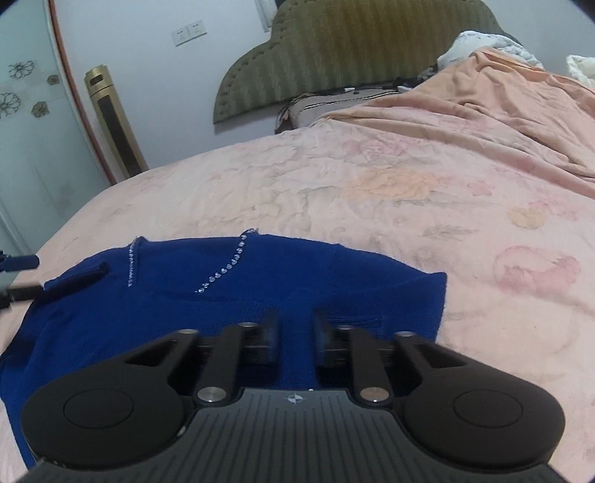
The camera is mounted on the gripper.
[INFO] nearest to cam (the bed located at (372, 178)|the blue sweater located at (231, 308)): blue sweater
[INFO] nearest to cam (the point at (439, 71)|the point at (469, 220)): point at (469, 220)
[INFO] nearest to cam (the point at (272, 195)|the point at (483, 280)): point at (483, 280)
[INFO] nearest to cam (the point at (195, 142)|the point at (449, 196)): point at (449, 196)
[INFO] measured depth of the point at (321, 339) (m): 0.10
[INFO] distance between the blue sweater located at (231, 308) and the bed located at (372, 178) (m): 0.22
